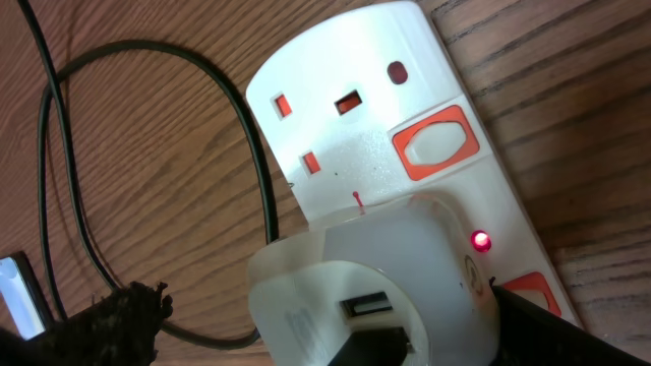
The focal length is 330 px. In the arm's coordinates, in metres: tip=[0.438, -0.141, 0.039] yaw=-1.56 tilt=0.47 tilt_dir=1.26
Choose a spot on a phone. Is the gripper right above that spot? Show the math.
Phone: at (21, 291)
Where the gripper would land: (321, 302)
Error right in the picture ≈ -0.347 m
Error up in the picture ≈ -0.132 m (measured in the arm's xy plane; from this camera angle, the point appears above the landing spot)
Picture right, in the arm's axes = (cos(yaw), sin(yaw)) = (cos(-1.56), sin(-1.56)) = (0.011, -1.000)
Picture up, in the arm's axes = (-sin(yaw), cos(yaw)) = (1.000, 0.011)
Move = error right × picture right + error up × picture up = -0.347 × (0.011, -1.000) + (-0.132) × (1.000, 0.011) = (-0.136, 0.346) m
Target = tip + move = (0.438, -0.141) + (-0.136, 0.346) = (0.302, 0.205) m
Length of the move = √((-0.136)² + 0.346²) = 0.372 m
Lined up (within 0.02 m)? 0.372 ≥ 0.02, so no
